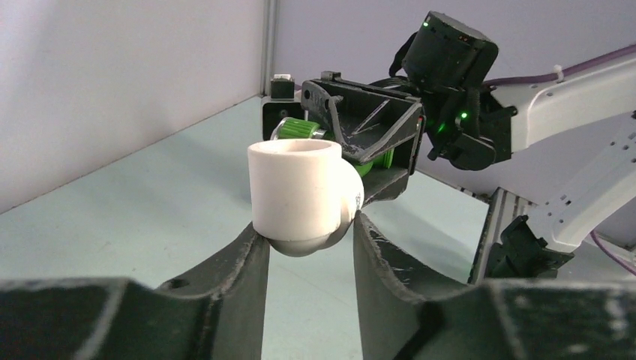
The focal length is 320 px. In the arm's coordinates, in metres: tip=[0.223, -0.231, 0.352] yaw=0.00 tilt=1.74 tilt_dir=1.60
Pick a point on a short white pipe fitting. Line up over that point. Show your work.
Short white pipe fitting: at (305, 184)
Spot straight below the gripper: (314, 219)
Error right in the picture ≈ -0.008 m
Error up in the picture ≈ -0.017 m (measured parallel to the ground, though from here the point appears above the landing spot)
Picture right, in the arm's axes = (cos(yaw), sin(yaw)) = (cos(0.00), sin(0.00)) = (1.000, 0.000)
Picture up, in the arm's axes = (-sin(yaw), cos(yaw)) = (0.000, 1.000)
Move = error right * picture right + error up * picture up = -0.008 * (1.000, 0.000) + (-0.017) * (0.000, 1.000) = (-0.008, -0.017) m
New position = tip + move = (0.223, -0.231) + (-0.008, -0.017) = (0.215, -0.248) m
Distance to move = sqrt((-0.008)^2 + (-0.017)^2) = 0.019 m
Lined up already (within 0.02 m)? 0.019 < 0.02, so yes
